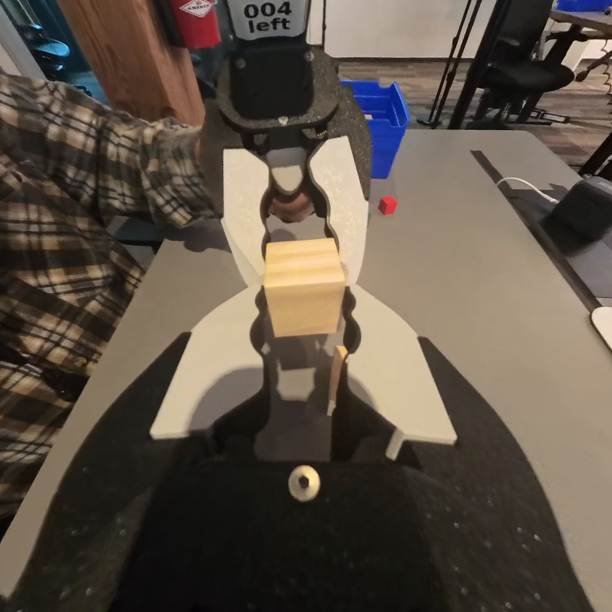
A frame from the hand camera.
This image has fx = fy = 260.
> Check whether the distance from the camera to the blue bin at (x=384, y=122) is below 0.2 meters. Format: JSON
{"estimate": false}
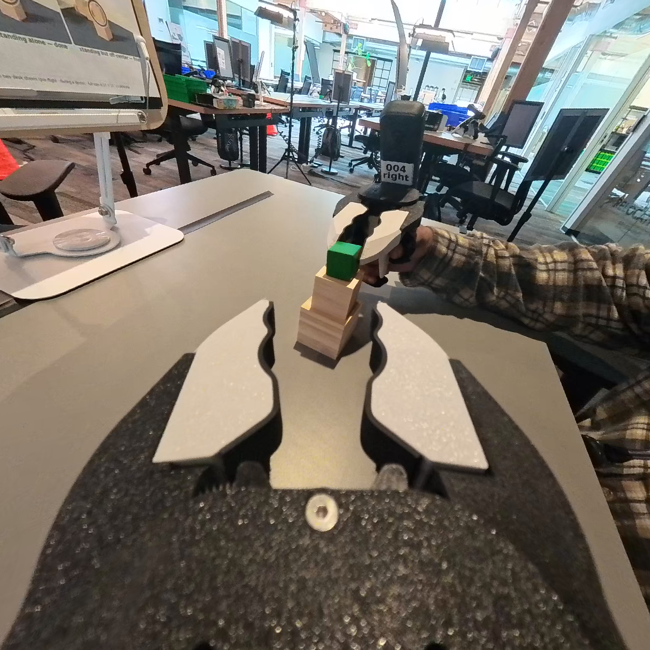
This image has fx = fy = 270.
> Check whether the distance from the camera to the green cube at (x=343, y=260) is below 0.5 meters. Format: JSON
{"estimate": true}
